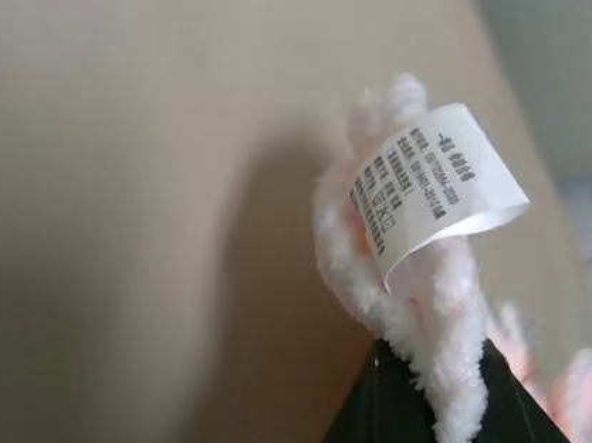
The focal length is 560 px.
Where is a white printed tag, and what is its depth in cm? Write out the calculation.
Position in the image: (435, 190)
Endpoints: (364, 224), (496, 152)
Span in pixels = √((496 − 364)² + (224 − 152)²) = 150 px
Actual span ≈ 2.6 cm
Depth = focal length × actual span / span in pixels = 560 × 2.6 / 150 = 9.7 cm
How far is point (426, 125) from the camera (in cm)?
9.8
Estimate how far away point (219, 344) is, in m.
0.10
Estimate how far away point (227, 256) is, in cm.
11.0
